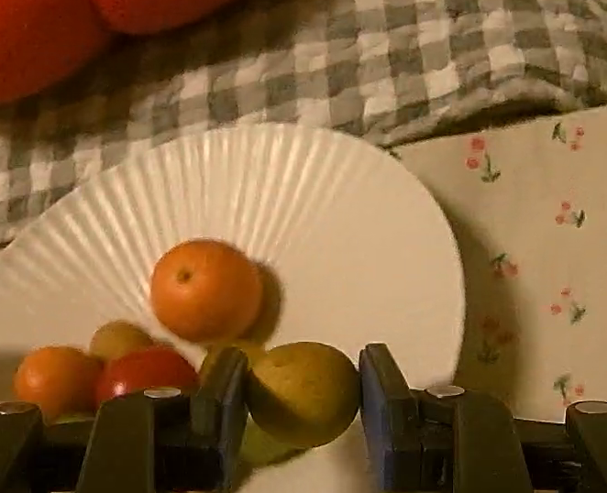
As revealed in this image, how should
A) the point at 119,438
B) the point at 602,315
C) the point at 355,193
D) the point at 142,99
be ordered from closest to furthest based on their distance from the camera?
1. the point at 119,438
2. the point at 602,315
3. the point at 355,193
4. the point at 142,99

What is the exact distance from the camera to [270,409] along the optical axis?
130 millimetres

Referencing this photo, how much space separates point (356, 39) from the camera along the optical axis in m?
0.319

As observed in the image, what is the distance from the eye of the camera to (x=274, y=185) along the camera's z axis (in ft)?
0.923

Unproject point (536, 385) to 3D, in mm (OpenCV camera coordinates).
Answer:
(77, 47, 215)

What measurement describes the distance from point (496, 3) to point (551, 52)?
0.159 feet

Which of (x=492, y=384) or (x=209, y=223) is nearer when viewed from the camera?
(x=492, y=384)

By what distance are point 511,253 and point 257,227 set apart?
103 millimetres

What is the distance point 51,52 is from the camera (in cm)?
31.6

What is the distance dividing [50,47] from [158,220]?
4.19 inches

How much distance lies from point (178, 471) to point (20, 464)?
2.6 centimetres

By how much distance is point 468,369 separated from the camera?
0.752ft

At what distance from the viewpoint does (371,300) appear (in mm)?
233

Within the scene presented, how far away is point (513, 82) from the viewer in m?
0.264

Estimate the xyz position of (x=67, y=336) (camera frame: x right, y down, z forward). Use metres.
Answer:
(-0.100, 0.039, 0.279)

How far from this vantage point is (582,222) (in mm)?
247

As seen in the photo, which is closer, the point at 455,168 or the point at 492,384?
the point at 492,384

